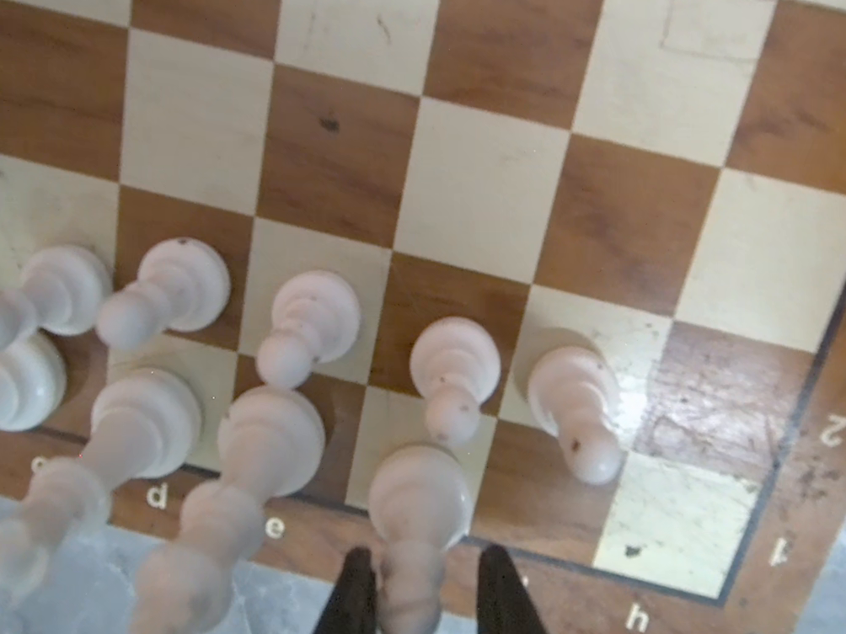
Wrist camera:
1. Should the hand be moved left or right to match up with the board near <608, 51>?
right
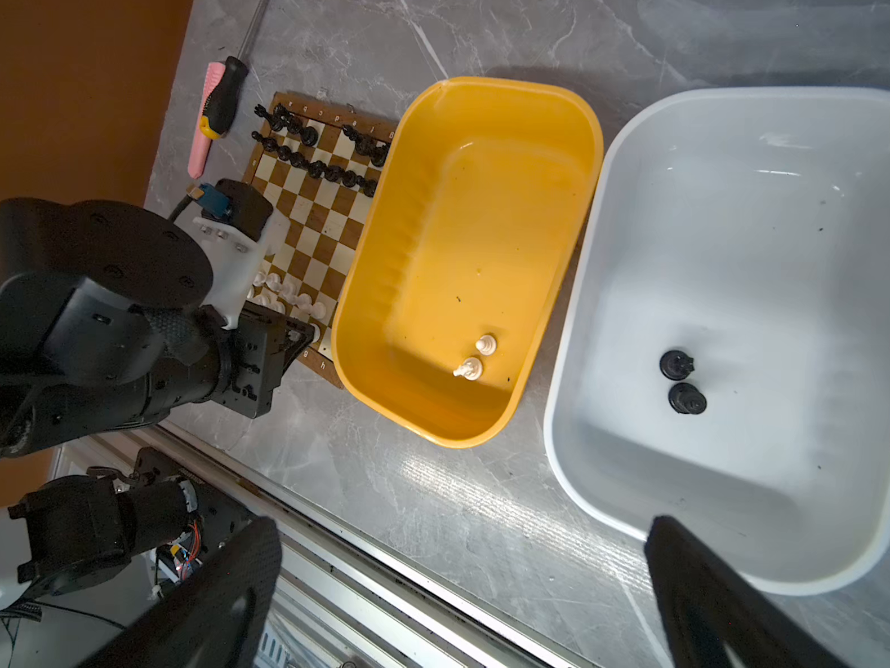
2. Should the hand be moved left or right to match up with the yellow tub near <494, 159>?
right
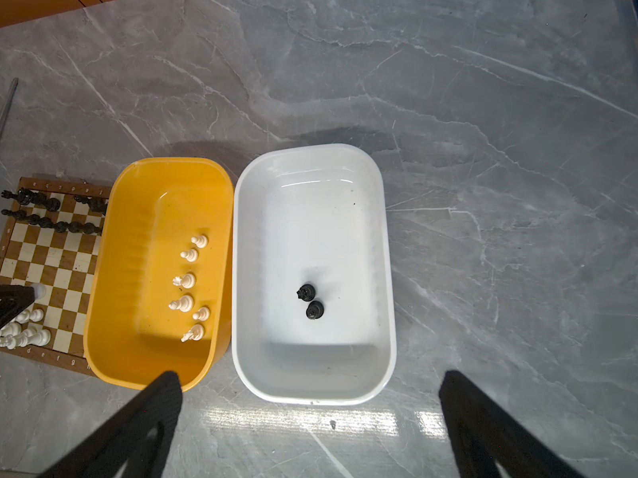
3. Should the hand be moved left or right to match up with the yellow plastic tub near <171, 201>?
left
